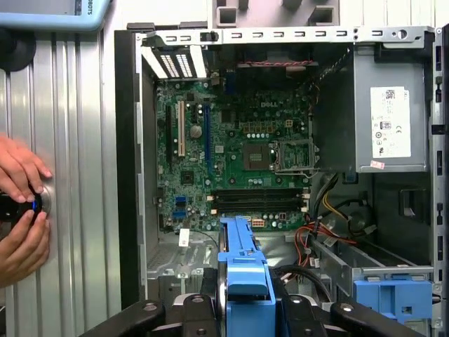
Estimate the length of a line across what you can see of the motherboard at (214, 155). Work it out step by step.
Physical size ≈ 24.7 cm
Edge pixels: (157, 155), (316, 155)
Apparent size = 316 − 157 = 159 px
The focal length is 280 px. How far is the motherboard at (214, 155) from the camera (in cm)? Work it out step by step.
Distance = focal length × physical size / apparent size = 280 × 24.7 / 159 = 43.5 cm
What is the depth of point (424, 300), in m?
0.29
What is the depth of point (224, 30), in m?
0.29
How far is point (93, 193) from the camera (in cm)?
46.6
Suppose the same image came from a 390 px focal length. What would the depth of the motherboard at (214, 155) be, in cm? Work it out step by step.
Distance = focal length × physical size / apparent size = 390 × 24.7 / 159 = 60.6 cm
